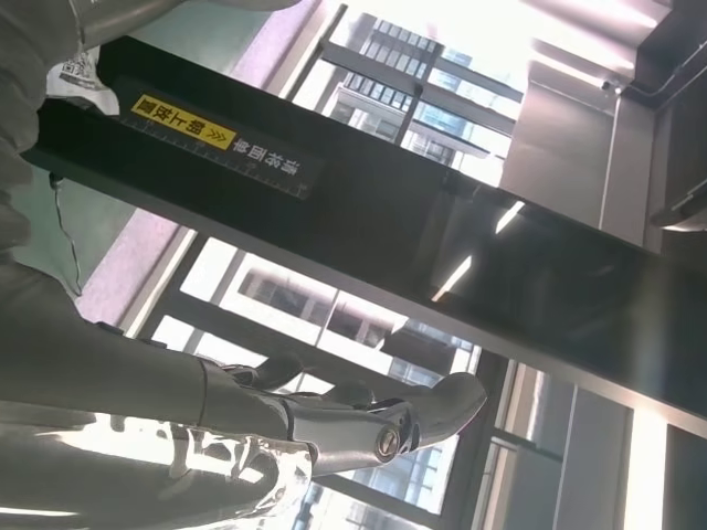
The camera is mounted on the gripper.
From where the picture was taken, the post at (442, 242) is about forty-one centimetres away.
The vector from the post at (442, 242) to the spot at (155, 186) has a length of twenty-four centimetres.
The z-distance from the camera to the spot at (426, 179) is forty-three centimetres.
